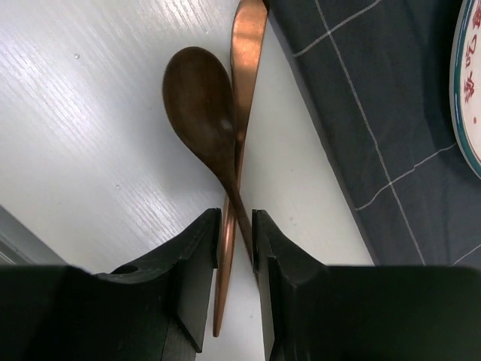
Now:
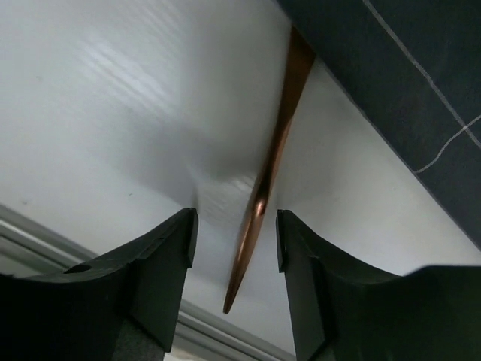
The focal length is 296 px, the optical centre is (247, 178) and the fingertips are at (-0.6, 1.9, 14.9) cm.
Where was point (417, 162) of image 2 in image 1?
[359, 201]
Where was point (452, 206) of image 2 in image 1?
[374, 242]
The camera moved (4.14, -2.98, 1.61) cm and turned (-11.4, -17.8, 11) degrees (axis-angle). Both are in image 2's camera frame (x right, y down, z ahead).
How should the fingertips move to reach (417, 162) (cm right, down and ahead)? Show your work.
In image 1: (359, 201)
Lens distortion: small
Without the rotation = (359, 201) rotated by (11.4, 17.8, -11) degrees = (482, 104)
Disparity in x = 482 − 417 = 65 px
Pixels from centre = 482 − 247 = 235 px
Depth = (focal length × move right − pixels from centre × move ahead) / disparity = (296 × 4.14 − 235 × 1.61) / 65 = (1225.44 − 378.35) / 65 = 847.09 / 65 = 13.0 cm
Right of the camera = (x − centre x) × depth / focal length = (417 − 247) × 13.0 / 296 = 7.5 cm
Down from the camera = (y − centre y) × depth / focal length = (162 − 178) × 13.0 / 296 = -0.7 cm
From the fingertips = (right, down, depth) − fingertips = (7.5, -0.7, 13.0) − (-0.6, 1.9, 14.9) = (8.1, -2.6, -1.9) cm
Between the fingers? no
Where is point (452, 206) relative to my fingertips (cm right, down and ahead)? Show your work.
In image 1: (374, 242)
Lens distortion: small
Without the rotation = (374, 242) rotated by (11.4, 17.8, -11) degrees = (507, 149)
Disparity in y = 149 − 206 = -57 px
Pixels from centre = 149 − 178 = -29 px
Depth = (focal length × move down − pixels from centre × move ahead) / disparity = (296 × (-2.98) − (-29) × 1.61) / (-57) = (-882.08 − (-46.69)) / (-57) = -835.39 / (-57) = 14.7 cm
Right of the camera ≈ 10.4 cm
Down from the camera ≈ 1.4 cm
From the fingertips = (right, down, depth) − fingertips = (10.4, 1.4, 14.7) − (-0.6, 1.9, 14.9) = (11.0, -0.5, -0.2) cm
Between the fingers? no
